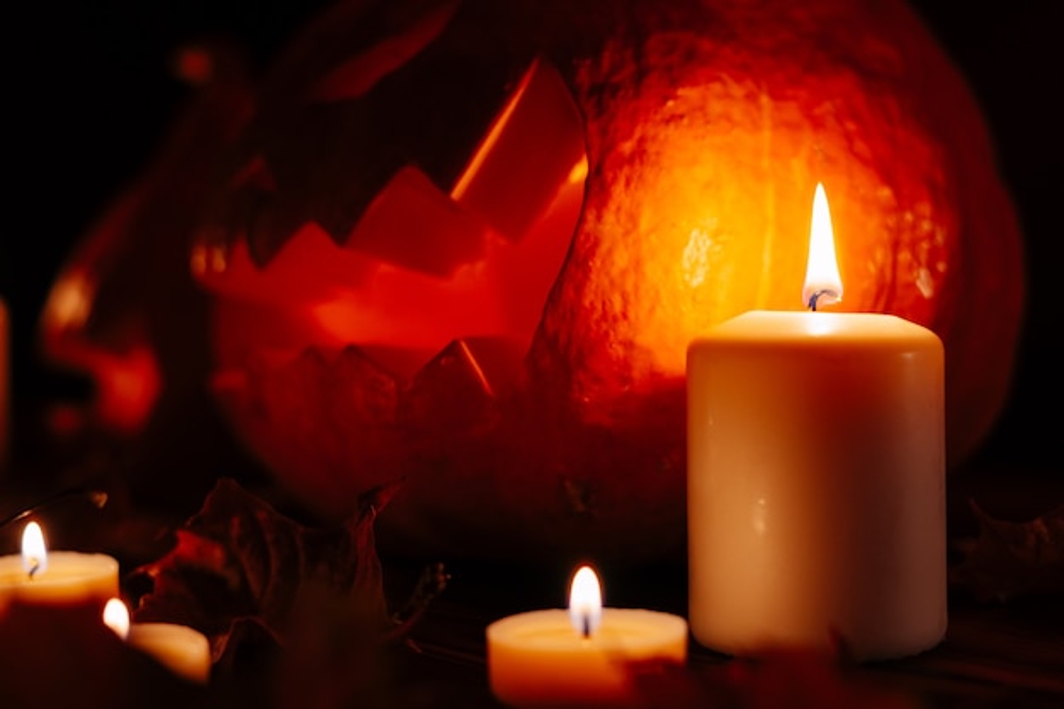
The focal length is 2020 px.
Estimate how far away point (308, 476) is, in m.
0.536
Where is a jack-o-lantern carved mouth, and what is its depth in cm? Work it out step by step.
Location: (410, 238)
Edges: (220, 296), (583, 184)
Size in the image = √((583 - 220)² + (296 - 184)²) = 380 px
Real size ≈ 9.4 cm
Depth = focal length · real size / size in the image = 2020 · 9.4 / 380 = 50.0 cm
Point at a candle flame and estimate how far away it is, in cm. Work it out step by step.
Location: (821, 257)
Edges: (818, 182), (823, 303)
Size in the image = √((823 - 818)² + (303 - 182)²) = 121 px
Real size ≈ 2.6 cm
Depth = focal length · real size / size in the image = 2020 · 2.6 / 121 = 43.4 cm
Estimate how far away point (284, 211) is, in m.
0.514
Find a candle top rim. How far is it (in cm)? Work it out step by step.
Location: (821, 328)
Edges: (699, 337), (937, 335)
Size in the image = √((937 - 699)² + (337 - 335)²) = 238 px
Real size ≈ 4.9 cm
Depth = focal length · real size / size in the image = 2020 · 4.9 / 238 = 41.6 cm
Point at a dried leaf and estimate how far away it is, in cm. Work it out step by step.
Location: (262, 568)
Edges: (133, 575), (374, 551)
Size in the image = √((374 - 133)² + (575 - 551)²) = 242 px
Real size ≈ 5.2 cm
Depth = focal length · real size / size in the image = 2020 · 5.2 / 242 = 43.4 cm
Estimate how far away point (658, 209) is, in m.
0.469
